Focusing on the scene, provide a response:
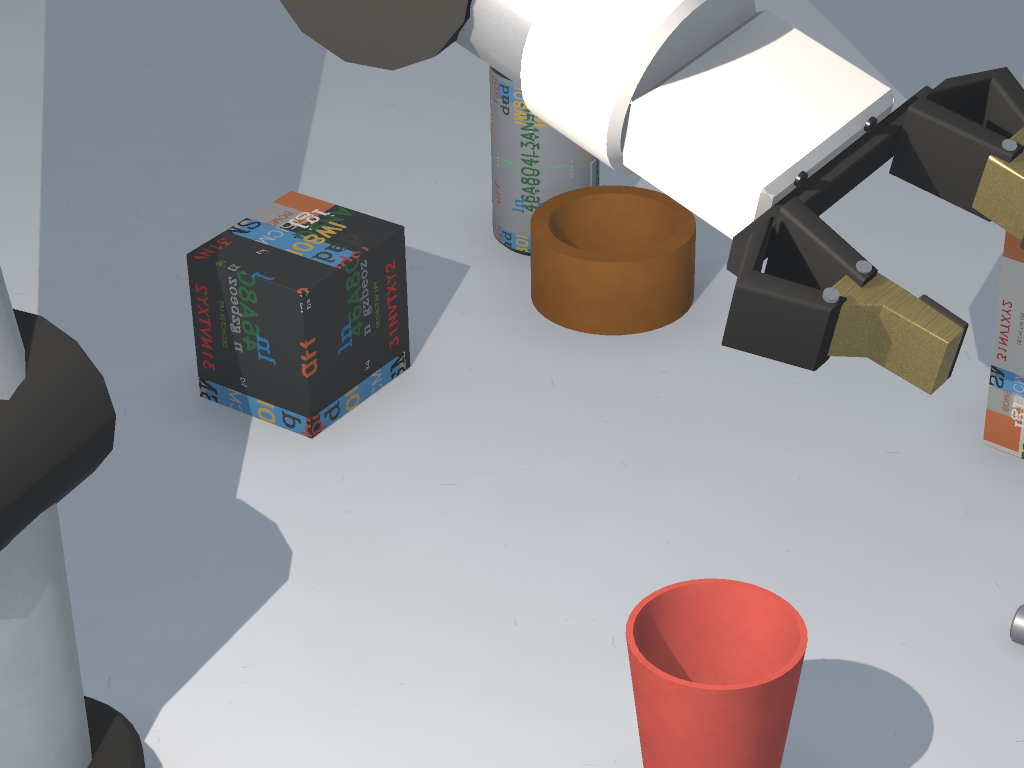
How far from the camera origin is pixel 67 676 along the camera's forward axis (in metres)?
0.957

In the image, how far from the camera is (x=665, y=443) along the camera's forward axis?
126.0 centimetres

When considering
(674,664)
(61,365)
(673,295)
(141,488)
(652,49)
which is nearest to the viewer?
(652,49)

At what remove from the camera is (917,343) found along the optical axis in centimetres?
64.6

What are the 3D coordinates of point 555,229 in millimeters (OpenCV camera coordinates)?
(26, -92, 1397)

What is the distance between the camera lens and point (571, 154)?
140.3 cm

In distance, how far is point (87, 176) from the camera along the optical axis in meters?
1.544

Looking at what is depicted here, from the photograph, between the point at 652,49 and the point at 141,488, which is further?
the point at 141,488

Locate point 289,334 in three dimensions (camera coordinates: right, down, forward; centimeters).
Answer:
(-11.8, -2.6, 124.0)

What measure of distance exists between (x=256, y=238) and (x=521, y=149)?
0.665ft

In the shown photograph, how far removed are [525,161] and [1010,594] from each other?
0.424 metres

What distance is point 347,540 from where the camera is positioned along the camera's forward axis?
1.188 meters

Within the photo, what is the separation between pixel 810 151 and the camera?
2.234 feet

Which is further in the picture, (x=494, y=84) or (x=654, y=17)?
(x=494, y=84)

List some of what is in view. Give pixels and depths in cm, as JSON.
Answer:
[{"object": "box", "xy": [300, 312], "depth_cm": 122.8}]

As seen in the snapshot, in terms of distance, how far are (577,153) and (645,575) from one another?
34.0 cm

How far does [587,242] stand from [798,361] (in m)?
0.768

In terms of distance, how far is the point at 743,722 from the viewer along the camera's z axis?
94.5 centimetres
